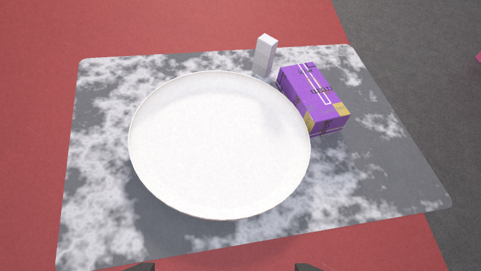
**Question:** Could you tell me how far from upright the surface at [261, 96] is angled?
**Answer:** 70 deg

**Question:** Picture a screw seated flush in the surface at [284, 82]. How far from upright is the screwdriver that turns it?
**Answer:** 90 deg

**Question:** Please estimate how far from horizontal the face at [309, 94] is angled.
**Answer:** 0 deg

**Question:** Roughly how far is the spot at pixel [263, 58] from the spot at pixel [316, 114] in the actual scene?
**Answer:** 127 mm

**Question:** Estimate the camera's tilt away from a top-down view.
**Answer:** 37 deg

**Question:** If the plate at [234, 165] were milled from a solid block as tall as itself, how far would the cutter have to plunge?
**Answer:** 16 mm

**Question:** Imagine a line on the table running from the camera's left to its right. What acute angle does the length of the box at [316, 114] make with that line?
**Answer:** 69 deg

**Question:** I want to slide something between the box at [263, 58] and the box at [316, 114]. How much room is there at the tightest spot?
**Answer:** 22 mm

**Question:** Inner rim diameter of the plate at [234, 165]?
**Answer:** 235 mm

